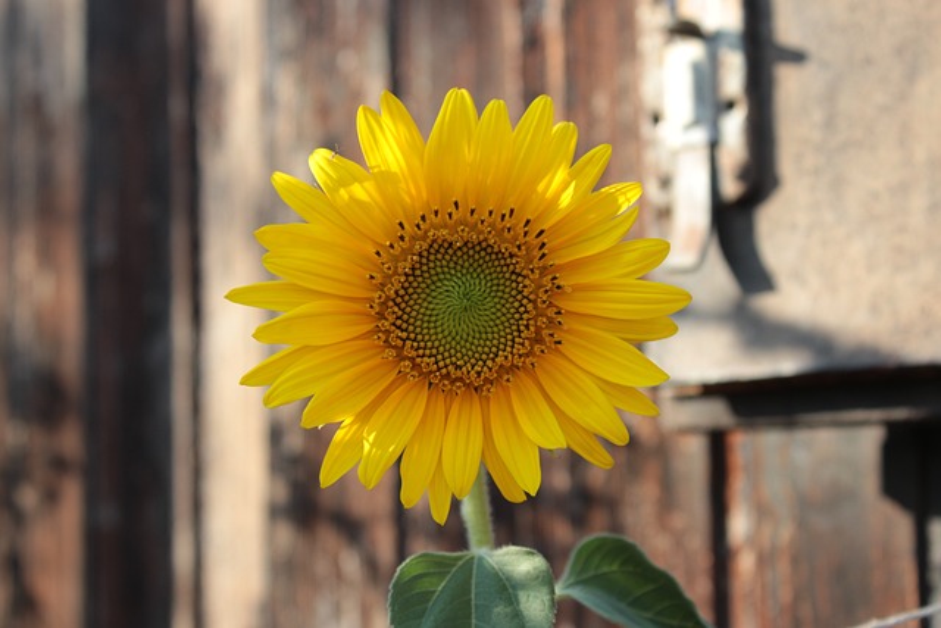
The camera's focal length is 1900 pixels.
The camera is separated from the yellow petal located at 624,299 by 0.60 meters.
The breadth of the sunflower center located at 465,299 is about 0.06 meters.
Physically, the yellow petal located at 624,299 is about 0.04 meters in length.
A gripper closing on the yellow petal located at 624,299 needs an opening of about 0.01 meters.
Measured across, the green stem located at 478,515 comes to 0.01 meters.
